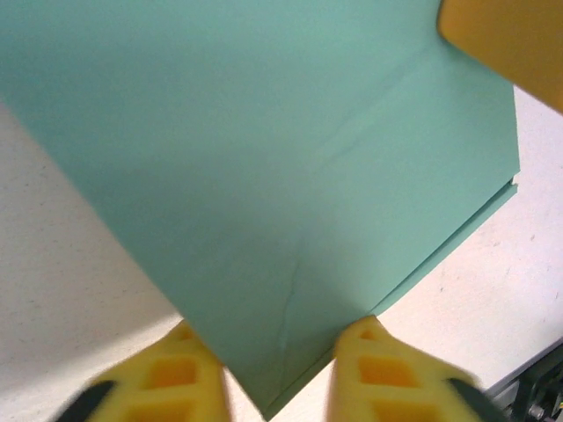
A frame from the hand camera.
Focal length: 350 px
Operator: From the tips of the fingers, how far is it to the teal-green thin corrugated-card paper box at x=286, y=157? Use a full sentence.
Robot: The distance separating the teal-green thin corrugated-card paper box at x=286, y=157 from the fingertips is 50mm.
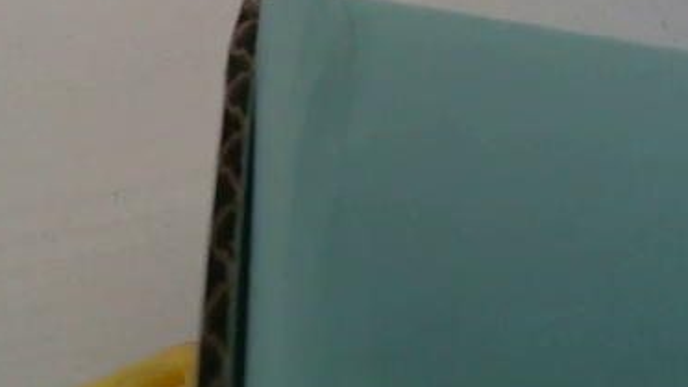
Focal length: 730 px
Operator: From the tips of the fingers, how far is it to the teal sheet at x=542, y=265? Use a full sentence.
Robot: The distance separating the teal sheet at x=542, y=265 from the fingertips is 61mm.
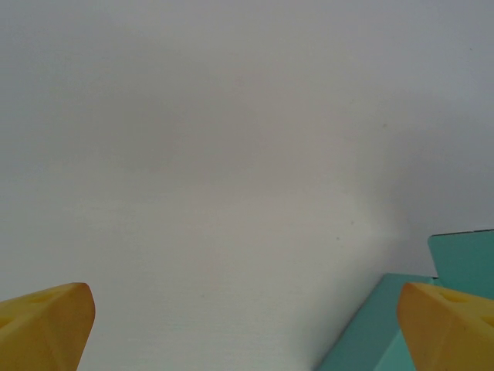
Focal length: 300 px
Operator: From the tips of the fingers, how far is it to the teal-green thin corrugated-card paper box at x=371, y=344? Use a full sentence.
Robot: The distance separating the teal-green thin corrugated-card paper box at x=371, y=344 from the fingertips is 147mm.
